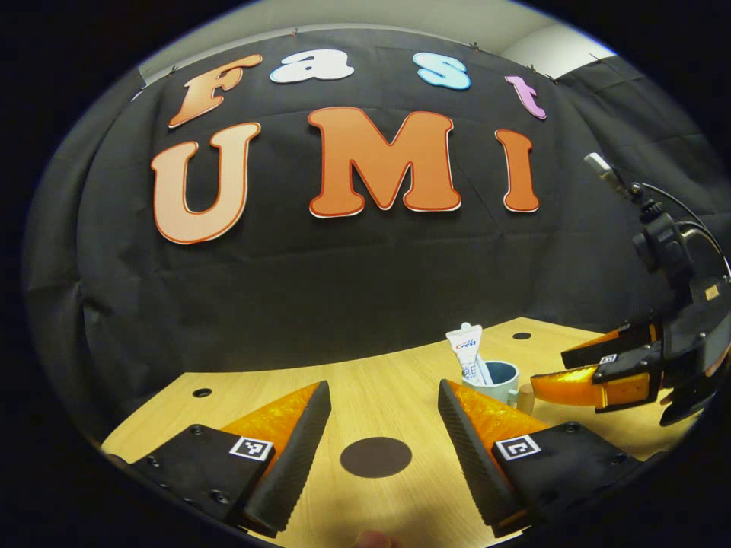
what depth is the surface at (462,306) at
25.7 inches
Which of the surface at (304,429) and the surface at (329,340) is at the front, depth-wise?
The surface at (304,429)
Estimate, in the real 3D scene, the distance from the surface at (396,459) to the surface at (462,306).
20.1 inches
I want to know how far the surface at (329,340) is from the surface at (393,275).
9.7 inches
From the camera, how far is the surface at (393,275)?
23.4 inches
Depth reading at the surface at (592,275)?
21.2 inches
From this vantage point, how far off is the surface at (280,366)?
22.9 inches
